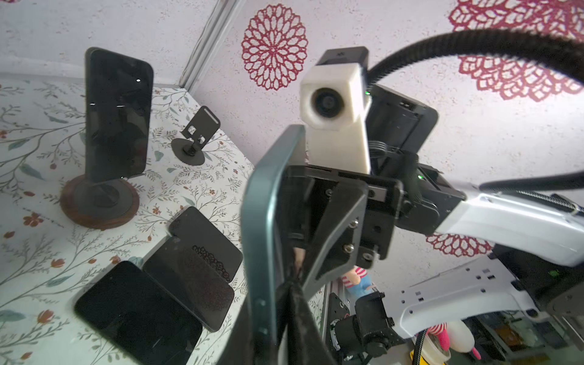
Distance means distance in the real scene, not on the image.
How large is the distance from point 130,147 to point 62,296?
17.8cm

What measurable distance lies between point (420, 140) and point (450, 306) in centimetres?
29.8

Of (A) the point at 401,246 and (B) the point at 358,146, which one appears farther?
(A) the point at 401,246

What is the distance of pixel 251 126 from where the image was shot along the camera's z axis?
0.713 meters

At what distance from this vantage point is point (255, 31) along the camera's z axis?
613 mm

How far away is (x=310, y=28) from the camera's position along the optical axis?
567 millimetres

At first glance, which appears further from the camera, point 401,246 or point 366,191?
point 401,246

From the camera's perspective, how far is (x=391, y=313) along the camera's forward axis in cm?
38.1

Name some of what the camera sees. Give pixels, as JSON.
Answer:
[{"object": "phone", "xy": [261, 227]}]

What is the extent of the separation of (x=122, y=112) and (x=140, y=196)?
0.514ft

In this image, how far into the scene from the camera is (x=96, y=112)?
0.233 meters

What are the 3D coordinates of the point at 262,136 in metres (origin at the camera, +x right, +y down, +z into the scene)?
(-0.045, -0.144, 0.713)

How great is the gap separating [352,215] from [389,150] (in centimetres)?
10.9

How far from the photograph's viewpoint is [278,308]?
0.203 feet

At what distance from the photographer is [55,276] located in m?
0.235

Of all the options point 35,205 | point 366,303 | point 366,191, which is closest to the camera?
point 366,191

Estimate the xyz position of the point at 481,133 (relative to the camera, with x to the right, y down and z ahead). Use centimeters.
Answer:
(53.5, -11.3, 52.7)

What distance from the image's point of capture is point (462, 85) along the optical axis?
0.507 m
